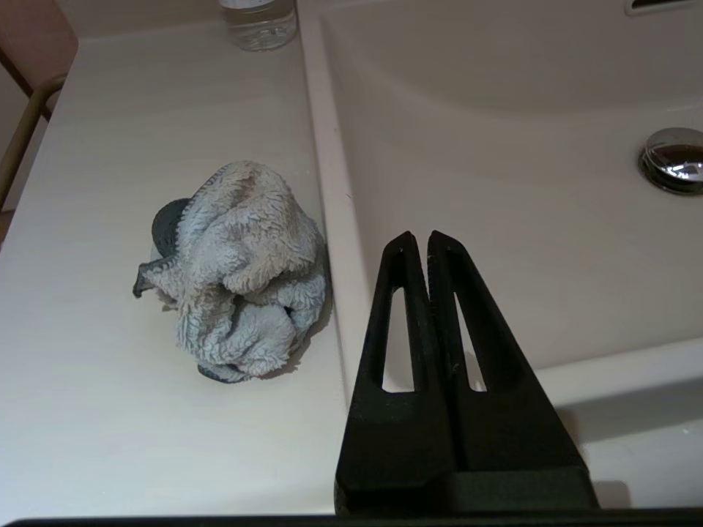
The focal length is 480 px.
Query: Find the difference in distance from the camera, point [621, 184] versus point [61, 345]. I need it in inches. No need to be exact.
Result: 3 in
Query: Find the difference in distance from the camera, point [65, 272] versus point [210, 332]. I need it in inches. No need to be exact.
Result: 4 in
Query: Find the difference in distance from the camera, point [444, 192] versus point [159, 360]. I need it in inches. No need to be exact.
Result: 3 in
